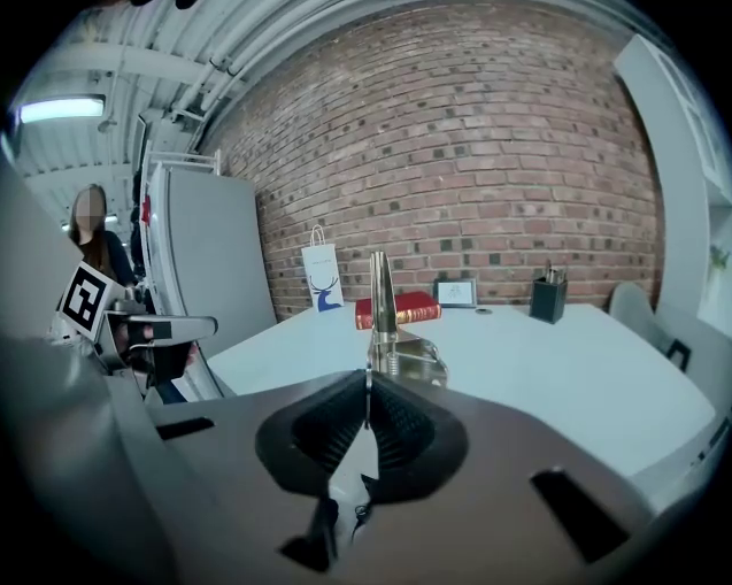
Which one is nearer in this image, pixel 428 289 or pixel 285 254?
pixel 428 289

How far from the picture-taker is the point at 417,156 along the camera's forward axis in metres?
0.540

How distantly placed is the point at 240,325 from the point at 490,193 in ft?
4.117

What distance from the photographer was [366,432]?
0.208 meters

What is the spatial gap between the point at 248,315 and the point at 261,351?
1.709ft

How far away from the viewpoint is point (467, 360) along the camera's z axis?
1.052ft

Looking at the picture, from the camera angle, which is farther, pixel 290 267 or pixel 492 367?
pixel 290 267

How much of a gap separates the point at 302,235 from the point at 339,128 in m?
0.556

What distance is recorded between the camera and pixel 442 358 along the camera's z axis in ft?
1.129

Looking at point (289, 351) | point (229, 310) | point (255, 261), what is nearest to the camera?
point (289, 351)

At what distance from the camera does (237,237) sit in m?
0.772

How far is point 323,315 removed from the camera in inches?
27.12

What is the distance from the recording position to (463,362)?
0.317 m

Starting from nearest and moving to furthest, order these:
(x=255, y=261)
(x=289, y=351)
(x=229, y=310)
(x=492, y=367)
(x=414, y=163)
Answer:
(x=492, y=367)
(x=289, y=351)
(x=414, y=163)
(x=229, y=310)
(x=255, y=261)

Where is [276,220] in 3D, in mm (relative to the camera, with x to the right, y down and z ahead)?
(-524, -421, 903)

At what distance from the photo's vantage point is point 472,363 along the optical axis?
1.008ft

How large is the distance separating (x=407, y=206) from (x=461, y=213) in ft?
0.661

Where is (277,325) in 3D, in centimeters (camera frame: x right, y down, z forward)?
(-34.2, 13.0, 62.5)

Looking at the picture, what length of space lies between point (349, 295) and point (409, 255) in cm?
33.9

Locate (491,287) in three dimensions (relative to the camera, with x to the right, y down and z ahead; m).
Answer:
(0.466, -0.015, 0.564)

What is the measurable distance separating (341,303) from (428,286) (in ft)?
1.224

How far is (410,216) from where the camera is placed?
0.619m
